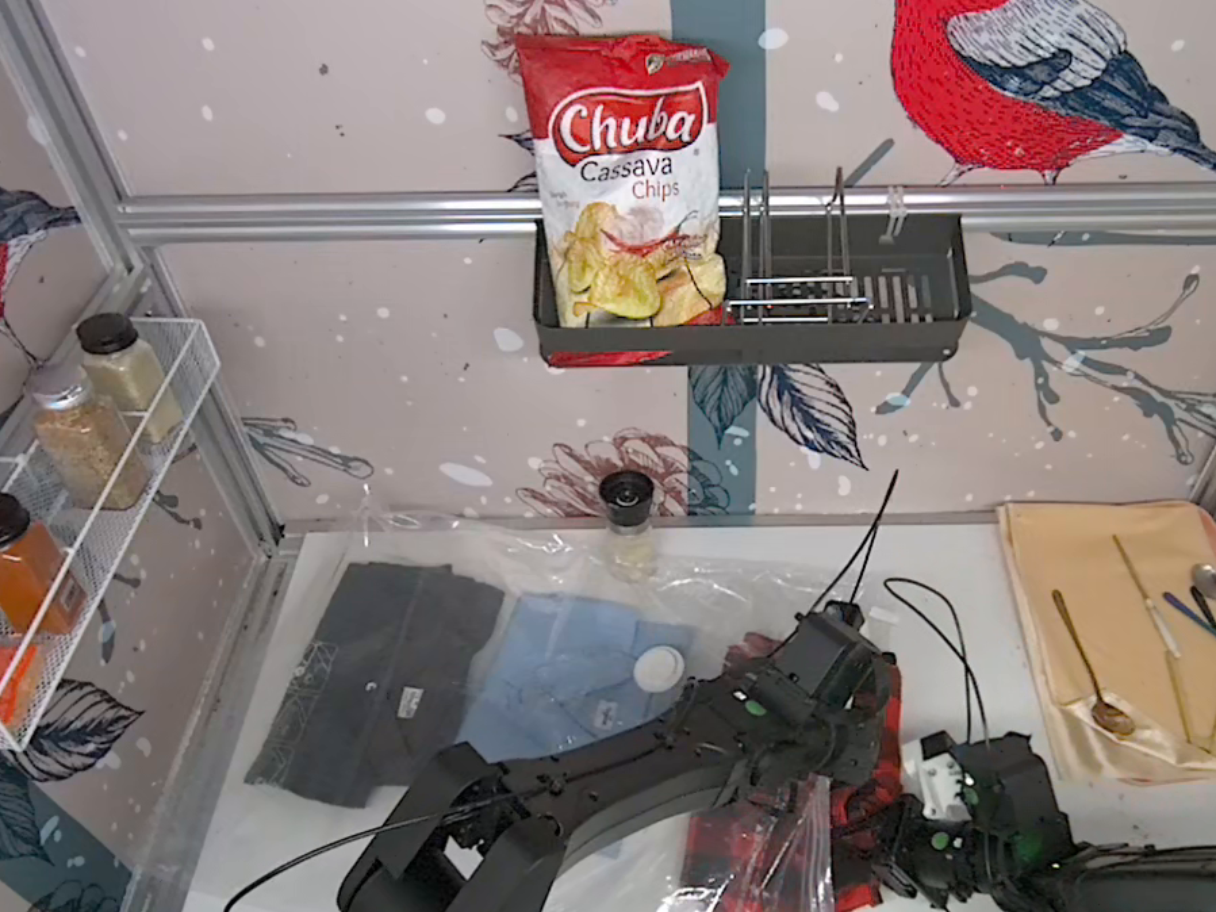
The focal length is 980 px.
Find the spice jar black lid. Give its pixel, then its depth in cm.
(122, 370), 82.0 cm
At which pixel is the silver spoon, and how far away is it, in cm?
(1208, 582), 115.4 cm
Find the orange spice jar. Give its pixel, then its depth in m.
(14, 558), 0.670 m
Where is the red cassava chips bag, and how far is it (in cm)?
(626, 129), 83.0 cm
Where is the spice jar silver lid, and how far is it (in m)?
(91, 458), 0.775 m
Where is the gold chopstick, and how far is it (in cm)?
(1162, 624), 112.3 cm
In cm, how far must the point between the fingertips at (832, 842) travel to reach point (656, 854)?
16.9
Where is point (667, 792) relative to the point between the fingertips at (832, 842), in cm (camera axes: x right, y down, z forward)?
-14.9, -10.8, -31.5
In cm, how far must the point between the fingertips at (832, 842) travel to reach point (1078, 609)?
44.2
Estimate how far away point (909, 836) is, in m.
0.833
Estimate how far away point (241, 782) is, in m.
0.997
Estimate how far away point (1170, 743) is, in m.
1.017
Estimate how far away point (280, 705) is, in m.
1.046
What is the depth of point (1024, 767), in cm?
74.5
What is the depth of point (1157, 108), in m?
0.921
